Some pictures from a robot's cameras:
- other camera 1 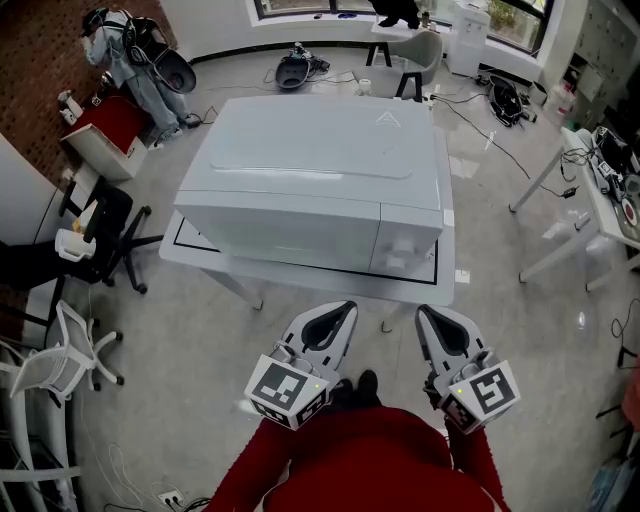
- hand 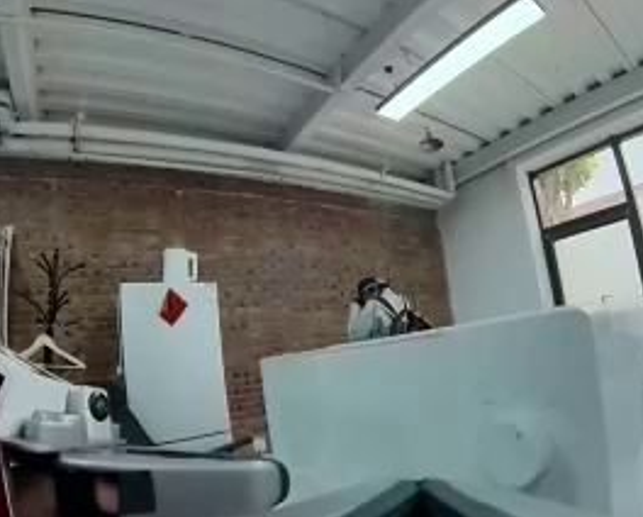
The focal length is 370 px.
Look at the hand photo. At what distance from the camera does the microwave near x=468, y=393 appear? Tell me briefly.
Roughly 0.6 feet from the viewpoint.
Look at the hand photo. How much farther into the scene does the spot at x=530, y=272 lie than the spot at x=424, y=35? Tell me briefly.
By about 2.9 feet.
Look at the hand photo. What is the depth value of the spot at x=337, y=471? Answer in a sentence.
That's 1.0 feet.
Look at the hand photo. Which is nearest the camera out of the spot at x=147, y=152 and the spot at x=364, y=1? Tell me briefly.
Looks like the spot at x=364, y=1.
